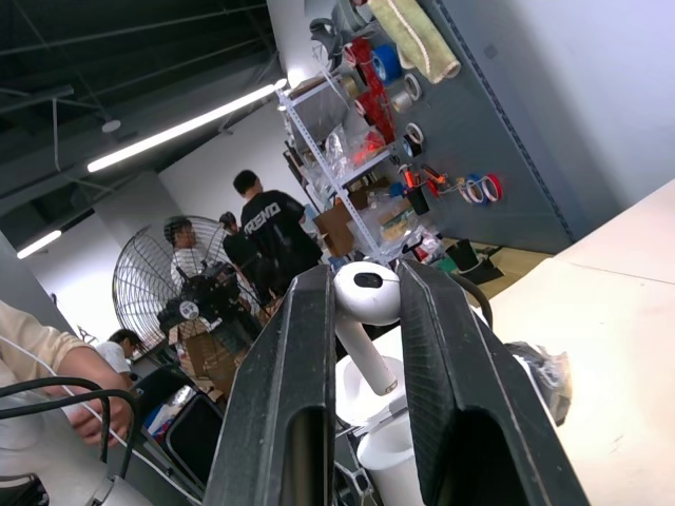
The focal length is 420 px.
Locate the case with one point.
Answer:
[353,399]

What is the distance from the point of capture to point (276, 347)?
0.067 m

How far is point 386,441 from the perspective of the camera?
13.1cm

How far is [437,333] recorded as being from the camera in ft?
0.224

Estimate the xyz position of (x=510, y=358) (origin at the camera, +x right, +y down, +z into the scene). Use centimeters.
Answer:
(2.8, 1.7, 6.4)

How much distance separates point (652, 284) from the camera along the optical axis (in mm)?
465

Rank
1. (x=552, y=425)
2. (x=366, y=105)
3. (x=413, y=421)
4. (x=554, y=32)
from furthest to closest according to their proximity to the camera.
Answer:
(x=366, y=105), (x=554, y=32), (x=413, y=421), (x=552, y=425)

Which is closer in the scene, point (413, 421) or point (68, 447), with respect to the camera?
point (413, 421)

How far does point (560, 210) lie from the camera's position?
3.288 ft

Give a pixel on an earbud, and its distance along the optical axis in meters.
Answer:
(366,308), 0.096 meters

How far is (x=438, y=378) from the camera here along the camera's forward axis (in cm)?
6.5

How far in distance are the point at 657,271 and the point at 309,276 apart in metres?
0.554

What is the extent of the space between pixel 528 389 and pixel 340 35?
1.639 m

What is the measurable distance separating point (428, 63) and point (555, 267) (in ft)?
1.883

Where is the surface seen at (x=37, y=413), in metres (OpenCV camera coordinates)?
(-0.200, 0.110, 0.279)

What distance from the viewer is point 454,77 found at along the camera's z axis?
1037mm

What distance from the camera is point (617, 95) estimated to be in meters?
0.942

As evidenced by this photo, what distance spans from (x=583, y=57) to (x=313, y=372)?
117.7 cm
